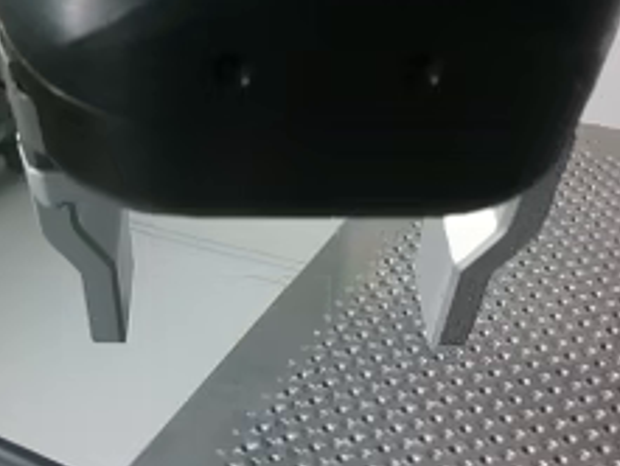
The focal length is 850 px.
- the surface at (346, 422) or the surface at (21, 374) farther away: the surface at (21, 374)
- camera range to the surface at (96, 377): 163 centimeters
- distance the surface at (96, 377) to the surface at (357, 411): 115 centimeters
